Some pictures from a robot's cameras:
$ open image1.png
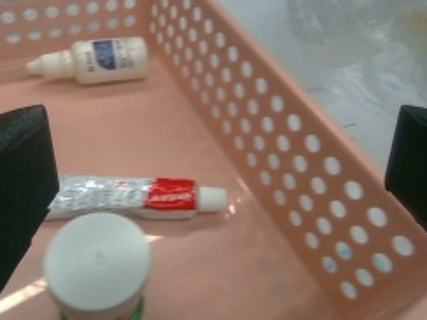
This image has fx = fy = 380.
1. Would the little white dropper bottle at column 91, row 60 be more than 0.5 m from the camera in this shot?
no
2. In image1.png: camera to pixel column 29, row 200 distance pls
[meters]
0.080
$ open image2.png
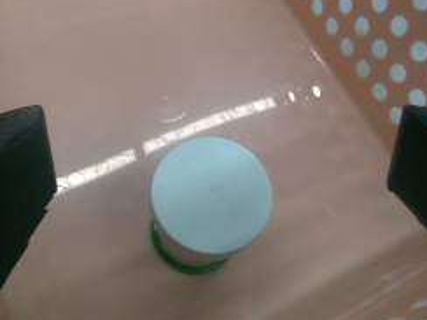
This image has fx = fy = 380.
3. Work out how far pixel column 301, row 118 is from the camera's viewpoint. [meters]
0.205
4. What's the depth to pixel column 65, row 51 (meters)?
0.202
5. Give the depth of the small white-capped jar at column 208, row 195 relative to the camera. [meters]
0.125
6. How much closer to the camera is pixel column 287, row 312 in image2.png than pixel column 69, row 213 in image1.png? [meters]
0.040
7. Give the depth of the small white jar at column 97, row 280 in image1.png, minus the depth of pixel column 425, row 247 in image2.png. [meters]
-0.045
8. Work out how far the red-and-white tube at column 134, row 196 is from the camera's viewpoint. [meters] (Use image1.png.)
0.212
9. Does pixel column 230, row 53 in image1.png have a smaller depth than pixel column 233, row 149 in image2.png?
no
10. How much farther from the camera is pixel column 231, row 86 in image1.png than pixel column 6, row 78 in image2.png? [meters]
0.042
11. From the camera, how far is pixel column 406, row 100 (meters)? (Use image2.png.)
0.181
